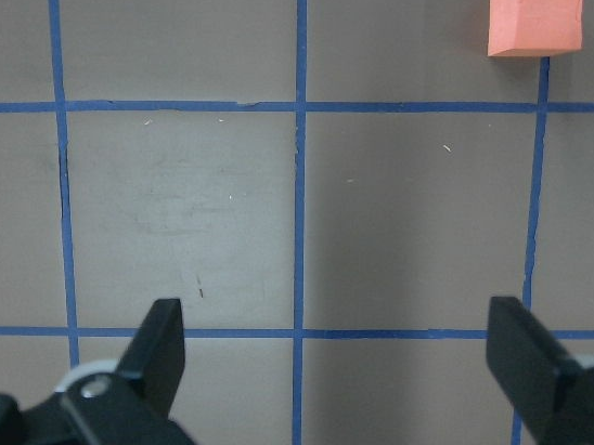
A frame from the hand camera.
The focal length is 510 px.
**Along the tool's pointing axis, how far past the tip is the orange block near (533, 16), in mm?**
312 mm.

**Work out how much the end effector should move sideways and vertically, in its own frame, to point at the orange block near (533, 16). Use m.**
0.184 m right / 0.122 m up.

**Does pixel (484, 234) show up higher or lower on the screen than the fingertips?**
Higher.

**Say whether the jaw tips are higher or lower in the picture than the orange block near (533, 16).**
Lower.

